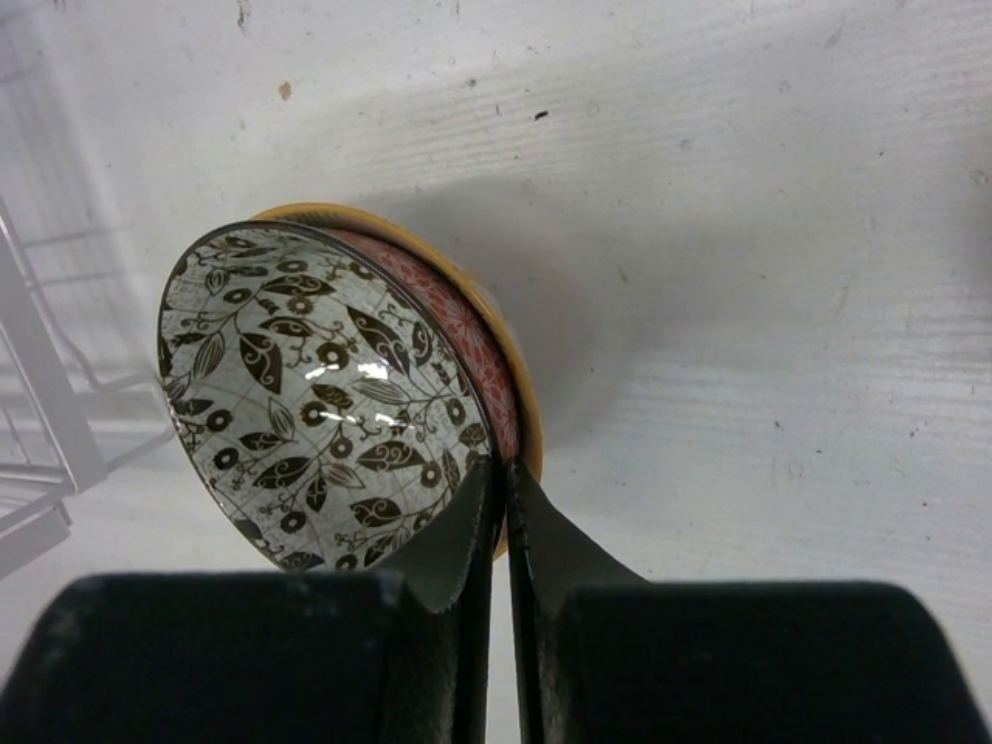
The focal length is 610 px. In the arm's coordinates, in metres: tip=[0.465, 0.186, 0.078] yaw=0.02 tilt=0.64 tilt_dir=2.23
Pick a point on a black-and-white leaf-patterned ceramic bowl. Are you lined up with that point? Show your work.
Black-and-white leaf-patterned ceramic bowl: at (338, 386)
Spot straight below the gripper: (581, 371)
Offset right in the image ~ -0.075 m
Offset up in the image ~ -0.005 m
Image right, in the arm's axes = (cos(yaw), sin(yaw)) = (cos(0.02), sin(0.02)) = (1.000, 0.020)
Image up, in the arm's axes = (-sin(yaw), cos(yaw)) = (-0.020, 1.000)
Move = offset right * image right + offset up * image up = -0.075 * (1.000, 0.020) + (-0.005) * (-0.020, 1.000) = (-0.075, -0.007) m
Target = tip + move = (0.465, 0.186) + (-0.075, -0.007) = (0.390, 0.179) m
Length of the move = sqrt((-0.075)**2 + (-0.007)**2) = 0.075 m
Lined up (within 0.02 m)? 0.075 >= 0.02, so no
